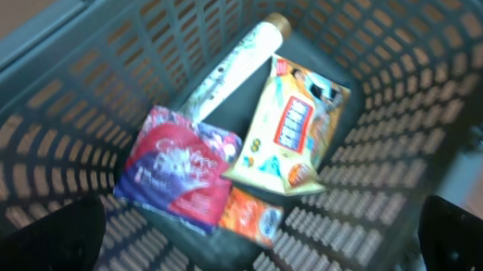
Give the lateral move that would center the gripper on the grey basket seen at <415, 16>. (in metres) Probably 0.18 m right.
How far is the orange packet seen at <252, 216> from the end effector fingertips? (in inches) About 12 in from the orange packet seen at <252, 216>.
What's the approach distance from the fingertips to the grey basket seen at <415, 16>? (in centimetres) The grey basket seen at <415, 16>: 28 cm.
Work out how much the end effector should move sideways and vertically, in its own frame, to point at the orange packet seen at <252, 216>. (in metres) The sideways and vertical offset from the gripper's axis to the orange packet seen at <252, 216> is 0.01 m left and 0.23 m down.
